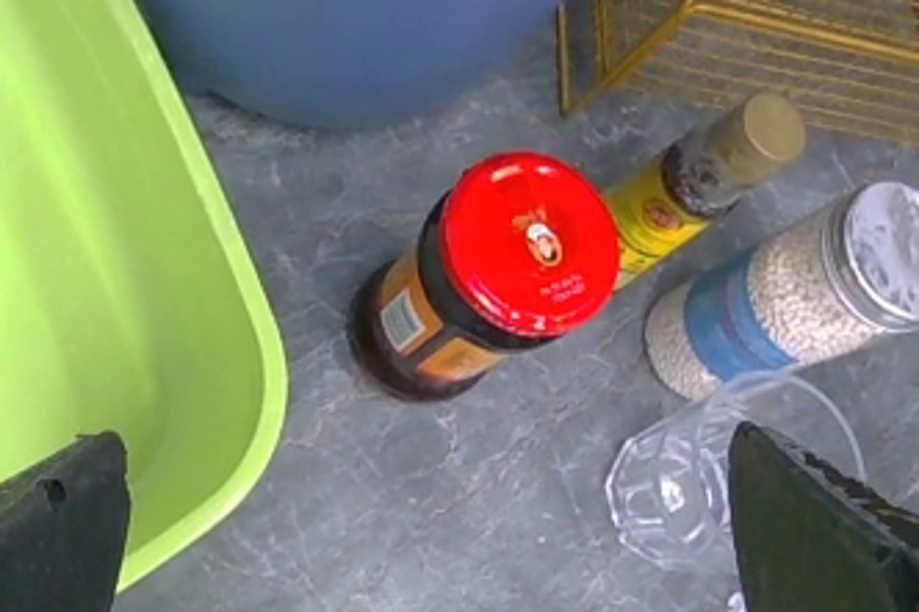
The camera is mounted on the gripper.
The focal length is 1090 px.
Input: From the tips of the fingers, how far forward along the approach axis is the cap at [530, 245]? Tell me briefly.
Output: Something like 7.0 inches.
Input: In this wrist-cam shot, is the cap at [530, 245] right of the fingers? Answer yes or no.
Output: Yes
